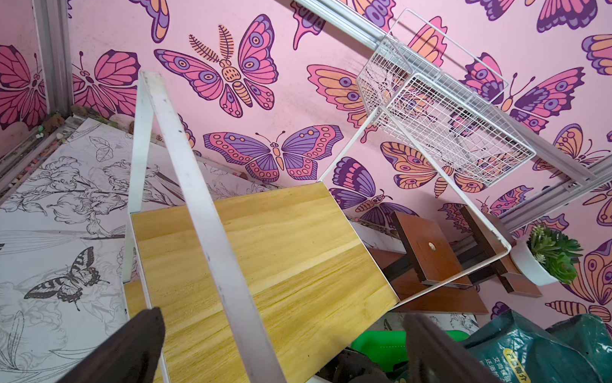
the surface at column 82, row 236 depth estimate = 378 millimeters
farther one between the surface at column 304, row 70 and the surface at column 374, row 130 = the surface at column 374, row 130
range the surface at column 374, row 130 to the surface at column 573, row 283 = 605 millimeters
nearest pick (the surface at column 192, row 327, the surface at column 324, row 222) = the surface at column 192, row 327
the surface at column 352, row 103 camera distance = 543 millimeters
